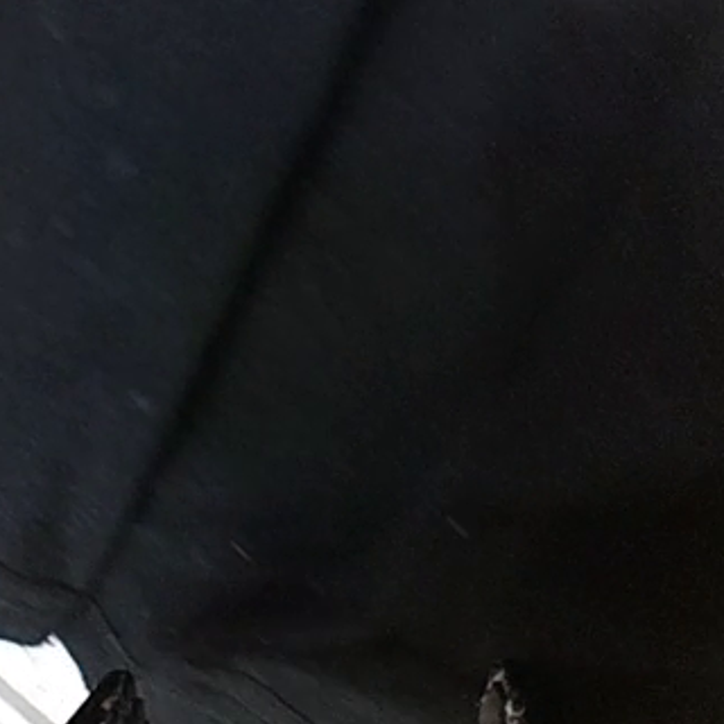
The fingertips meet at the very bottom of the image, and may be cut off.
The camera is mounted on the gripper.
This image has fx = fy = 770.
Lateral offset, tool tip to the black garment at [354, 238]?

Just about 0.2 inches right.

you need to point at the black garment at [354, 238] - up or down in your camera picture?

Camera frame says up.

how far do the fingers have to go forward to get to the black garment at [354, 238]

Roughly 0.7 inches ahead of the tips.

